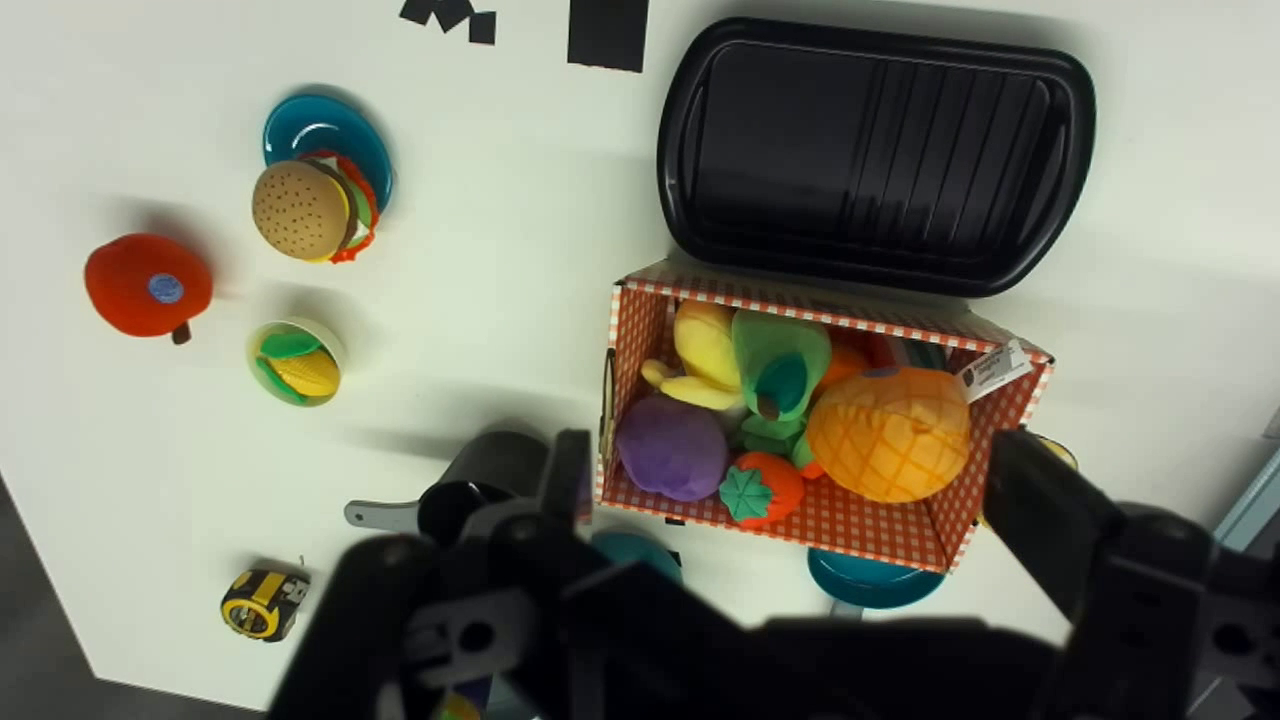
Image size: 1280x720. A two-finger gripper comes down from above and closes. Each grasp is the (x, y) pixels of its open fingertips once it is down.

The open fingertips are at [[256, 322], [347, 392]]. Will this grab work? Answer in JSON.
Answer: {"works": true}

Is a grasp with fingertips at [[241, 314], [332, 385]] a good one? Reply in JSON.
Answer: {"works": false, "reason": "finger_hits_object"}

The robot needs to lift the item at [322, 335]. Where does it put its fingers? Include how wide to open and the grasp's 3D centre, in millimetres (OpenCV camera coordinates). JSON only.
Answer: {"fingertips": [[260, 317], [344, 395]], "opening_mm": 90, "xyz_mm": [-280, -3, 604]}

